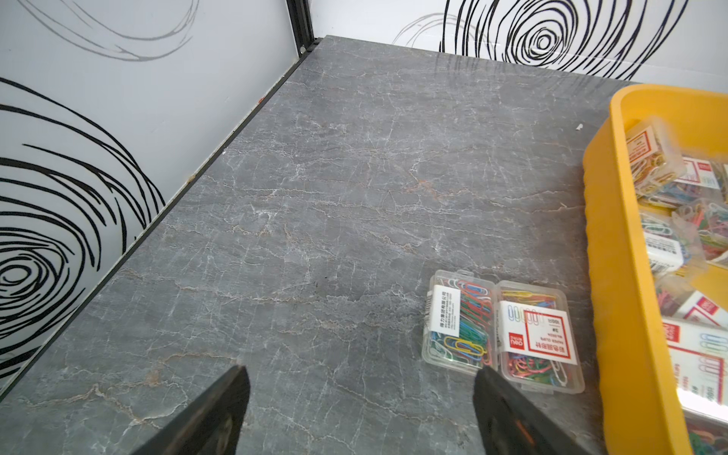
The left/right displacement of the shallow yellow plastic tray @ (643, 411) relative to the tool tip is 0.15 m to the right.
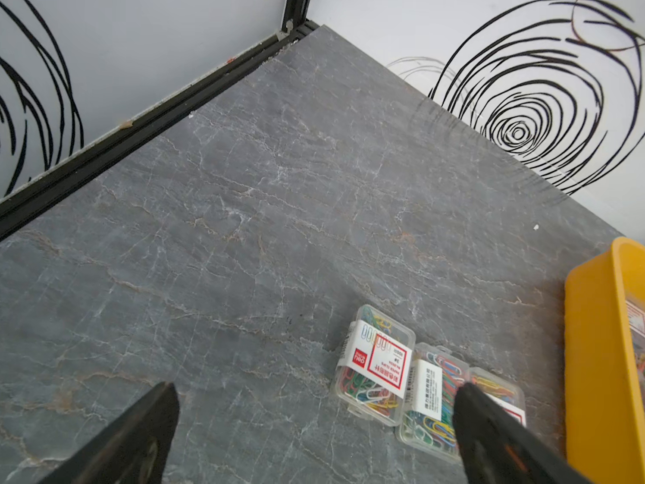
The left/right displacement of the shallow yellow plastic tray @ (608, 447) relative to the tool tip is 0.22 m to the right.
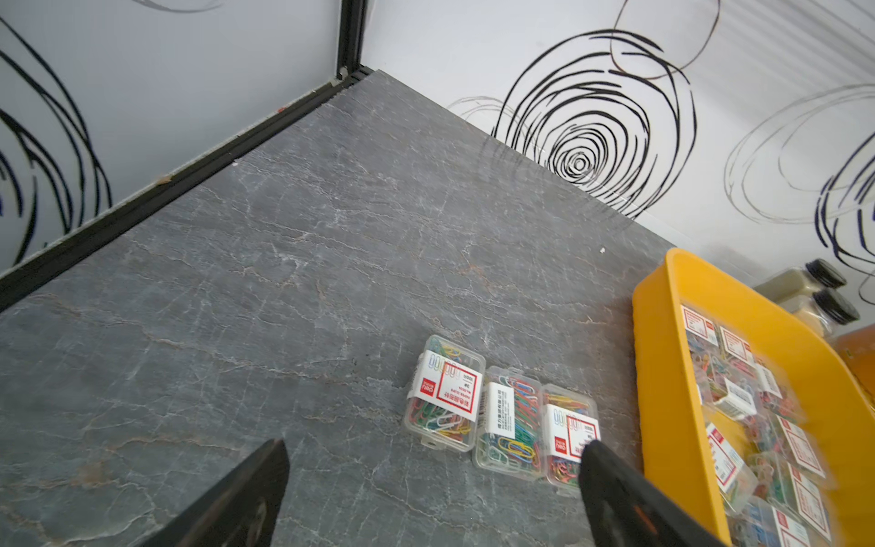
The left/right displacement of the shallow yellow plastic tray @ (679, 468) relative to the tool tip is 0.18 m to the right.
